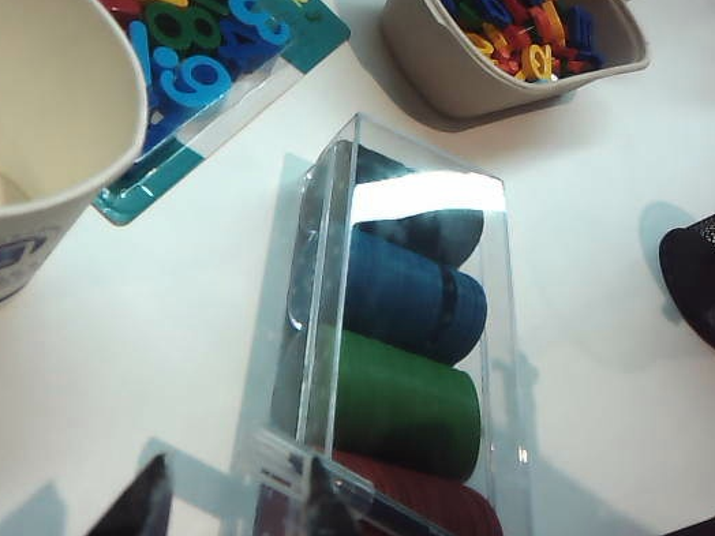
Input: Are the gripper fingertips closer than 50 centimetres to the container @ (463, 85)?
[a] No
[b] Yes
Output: b
